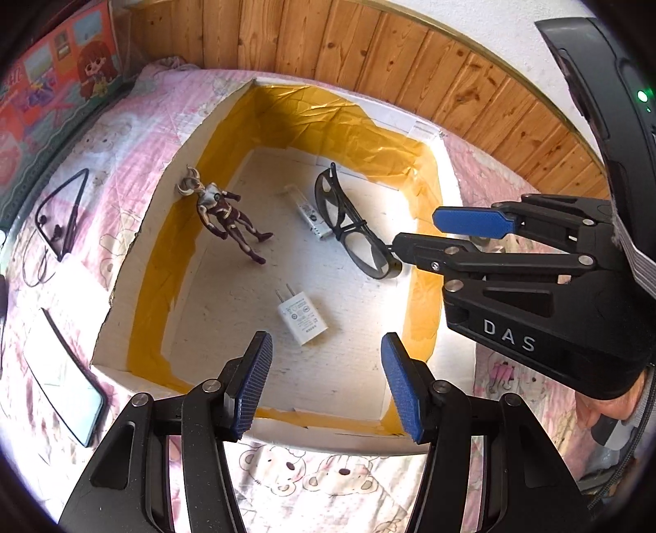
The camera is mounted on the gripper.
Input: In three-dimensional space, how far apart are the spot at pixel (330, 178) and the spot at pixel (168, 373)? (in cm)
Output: 24.9
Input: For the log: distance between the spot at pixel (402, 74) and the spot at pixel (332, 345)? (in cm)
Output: 49.9
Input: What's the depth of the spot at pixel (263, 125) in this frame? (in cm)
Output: 26.7
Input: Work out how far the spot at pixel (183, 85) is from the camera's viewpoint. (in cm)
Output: 34.7
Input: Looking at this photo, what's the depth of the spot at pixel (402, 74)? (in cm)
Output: 36.9
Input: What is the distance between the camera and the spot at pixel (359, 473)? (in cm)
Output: 18.9
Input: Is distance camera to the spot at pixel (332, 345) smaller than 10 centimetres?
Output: no
